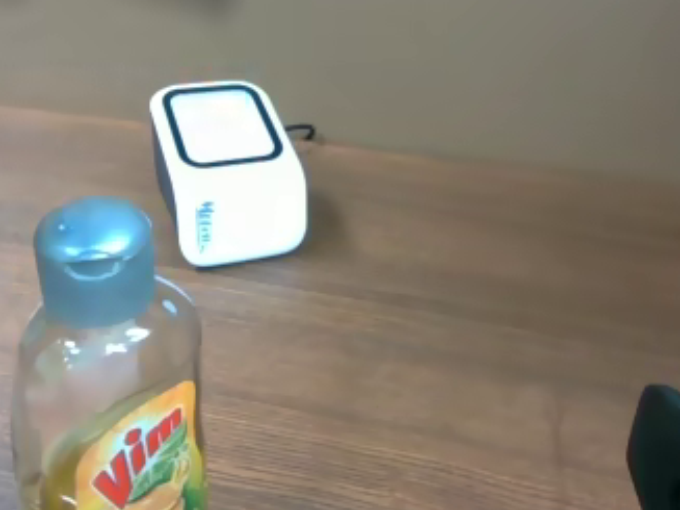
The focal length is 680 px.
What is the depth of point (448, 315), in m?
0.418
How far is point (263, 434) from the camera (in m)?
0.327
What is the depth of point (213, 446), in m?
0.319
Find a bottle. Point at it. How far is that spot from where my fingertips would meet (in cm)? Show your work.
Where the fingertips would meet: pixel (303, 417), depth ≈ 9.5 cm
Bottle: pixel (107, 396), depth ≈ 18.8 cm
Forward = object depth - fingertip depth = 18.8 - 9.5 = 9.3 cm
Right of the fingertips ≈ -5.5 cm
Down from the fingertips ≈ 2.8 cm
Distance = sqrt(forward^2 + right^2 + down^2) = sqrt(9.3^2 + (-5.5)^2 + 2.8^2) = 11.2 cm
